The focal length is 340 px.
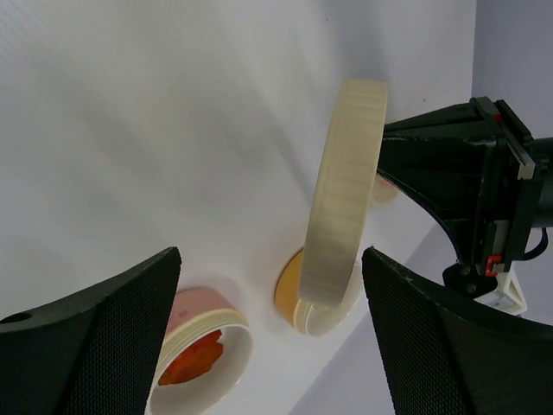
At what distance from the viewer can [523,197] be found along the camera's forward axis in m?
0.178

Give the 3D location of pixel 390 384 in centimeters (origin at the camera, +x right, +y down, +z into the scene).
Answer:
(4.0, 6.0, 11.6)

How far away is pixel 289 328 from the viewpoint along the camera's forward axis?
0.475 m

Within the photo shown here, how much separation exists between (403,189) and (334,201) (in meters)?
0.096

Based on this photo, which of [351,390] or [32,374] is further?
[351,390]

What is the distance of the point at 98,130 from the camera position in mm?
208

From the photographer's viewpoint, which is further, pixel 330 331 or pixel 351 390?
pixel 351 390

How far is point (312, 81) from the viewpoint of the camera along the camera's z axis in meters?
0.308

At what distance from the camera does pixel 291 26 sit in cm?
26.8

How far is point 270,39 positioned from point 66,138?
0.162m

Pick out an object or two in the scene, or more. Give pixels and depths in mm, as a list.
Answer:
- lid (346, 191): 144 mm
- food (195, 359): 313 mm

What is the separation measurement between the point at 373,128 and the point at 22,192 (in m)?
0.198

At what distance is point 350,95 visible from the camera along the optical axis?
0.158 m

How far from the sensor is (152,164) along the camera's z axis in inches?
9.48

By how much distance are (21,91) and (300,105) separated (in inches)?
8.21

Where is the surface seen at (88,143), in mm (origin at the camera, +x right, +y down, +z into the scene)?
(-116, -42, 207)

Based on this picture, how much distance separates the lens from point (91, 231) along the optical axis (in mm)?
231
